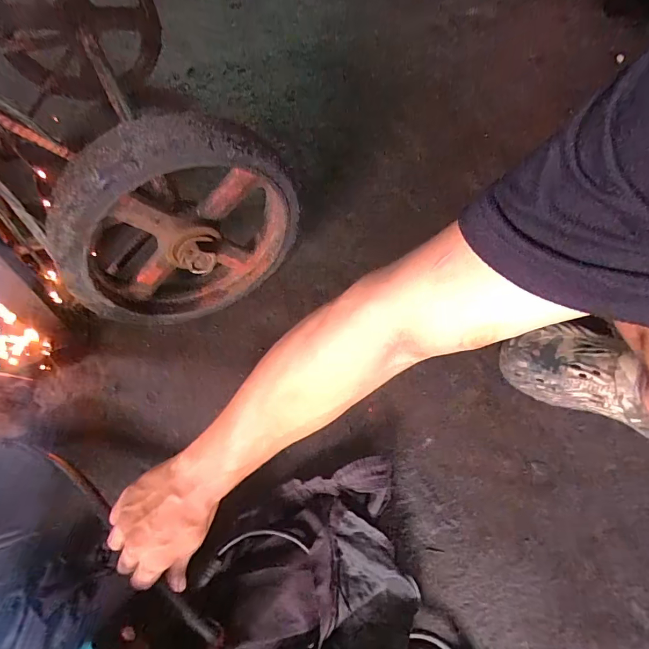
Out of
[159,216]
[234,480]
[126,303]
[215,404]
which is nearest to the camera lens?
[234,480]

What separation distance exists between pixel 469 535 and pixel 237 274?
0.459 metres

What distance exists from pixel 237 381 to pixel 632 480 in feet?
1.731

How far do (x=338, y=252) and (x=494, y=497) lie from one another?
409 millimetres

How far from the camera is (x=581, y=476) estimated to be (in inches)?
20.12

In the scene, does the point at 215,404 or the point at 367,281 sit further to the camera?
the point at 215,404

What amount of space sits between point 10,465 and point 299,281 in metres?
0.457

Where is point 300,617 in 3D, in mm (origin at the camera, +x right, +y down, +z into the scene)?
(-26, 309, 436)

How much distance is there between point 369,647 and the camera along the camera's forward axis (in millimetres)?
431

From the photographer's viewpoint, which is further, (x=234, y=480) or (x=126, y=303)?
(x=126, y=303)

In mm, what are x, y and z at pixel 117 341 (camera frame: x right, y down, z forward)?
(-306, 26, 608)

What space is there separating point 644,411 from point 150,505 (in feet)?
1.762

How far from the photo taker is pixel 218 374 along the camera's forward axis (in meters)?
0.603

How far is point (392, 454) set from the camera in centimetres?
52.9

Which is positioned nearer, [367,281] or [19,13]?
[367,281]

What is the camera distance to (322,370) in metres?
0.290

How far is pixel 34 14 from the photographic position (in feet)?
2.188

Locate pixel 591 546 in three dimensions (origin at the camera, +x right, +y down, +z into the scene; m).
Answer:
(0.308, 0.256, 0.474)

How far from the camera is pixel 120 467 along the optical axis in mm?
546

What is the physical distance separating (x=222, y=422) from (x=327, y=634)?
0.272m

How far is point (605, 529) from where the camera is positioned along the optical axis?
48.0 centimetres

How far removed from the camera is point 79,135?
866mm

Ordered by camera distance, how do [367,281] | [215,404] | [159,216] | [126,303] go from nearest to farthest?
1. [367,281]
2. [159,216]
3. [126,303]
4. [215,404]
